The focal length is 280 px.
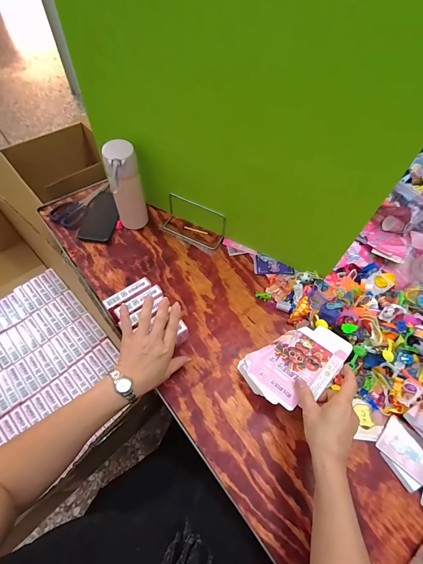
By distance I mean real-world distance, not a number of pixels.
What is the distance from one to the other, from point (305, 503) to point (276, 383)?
0.576 ft

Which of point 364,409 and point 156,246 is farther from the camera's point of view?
point 156,246

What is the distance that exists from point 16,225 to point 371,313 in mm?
881

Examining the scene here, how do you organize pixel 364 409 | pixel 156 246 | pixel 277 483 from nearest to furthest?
1. pixel 277 483
2. pixel 364 409
3. pixel 156 246

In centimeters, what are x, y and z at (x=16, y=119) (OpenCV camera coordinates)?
(-134.7, -112.3, 195.0)

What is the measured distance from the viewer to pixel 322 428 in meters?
0.380

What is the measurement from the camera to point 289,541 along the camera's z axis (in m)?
0.394

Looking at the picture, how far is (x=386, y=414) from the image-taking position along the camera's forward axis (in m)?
0.488

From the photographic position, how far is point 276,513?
0.408 metres

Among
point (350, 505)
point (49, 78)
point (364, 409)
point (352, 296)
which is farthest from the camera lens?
point (49, 78)

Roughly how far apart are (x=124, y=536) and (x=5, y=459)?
19.8cm

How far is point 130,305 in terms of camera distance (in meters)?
0.509

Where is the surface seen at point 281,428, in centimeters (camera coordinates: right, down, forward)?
(11.9, 25.1, 47.0)

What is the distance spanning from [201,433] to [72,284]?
515mm

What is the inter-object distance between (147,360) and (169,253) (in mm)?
302

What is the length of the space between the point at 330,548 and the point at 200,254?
53.6cm

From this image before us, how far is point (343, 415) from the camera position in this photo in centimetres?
38.5

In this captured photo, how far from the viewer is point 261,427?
0.468m

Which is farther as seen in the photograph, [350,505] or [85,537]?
[85,537]

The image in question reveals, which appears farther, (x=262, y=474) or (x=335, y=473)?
(x=262, y=474)

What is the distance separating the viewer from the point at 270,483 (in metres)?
0.429

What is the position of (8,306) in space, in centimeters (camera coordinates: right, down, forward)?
(-51.2, 6.2, 70.3)

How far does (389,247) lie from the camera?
655 mm
